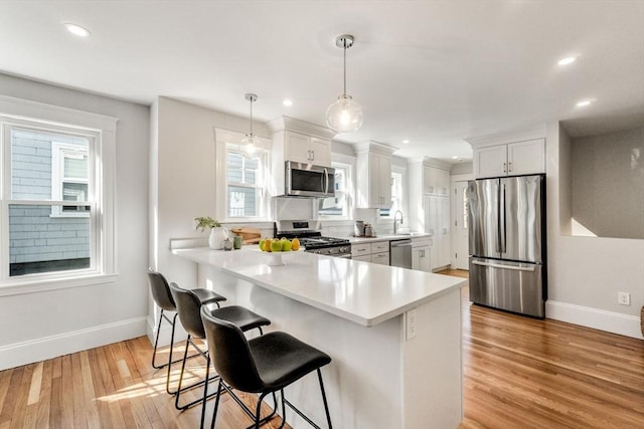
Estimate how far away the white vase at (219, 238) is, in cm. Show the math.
Opposite edges: (218, 226), (218, 250)
Actual span: about 24.5 cm
Span in pixels = 250 - 226 = 24 px
Focal length: about 290 px
Distance = focal length * actual span / span in pixels = 290 * 24.5 / 24 = 296.0 cm
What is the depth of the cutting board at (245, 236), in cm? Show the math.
Opposite edges: (232, 232), (260, 230)
Actual span: about 33.9 cm
Span in pixels = sqrt((260 - 232)^2 + (232 - 230)^2) = 28 px
Distance = focal length * actual span / span in pixels = 290 * 33.9 / 28 = 351.1 cm
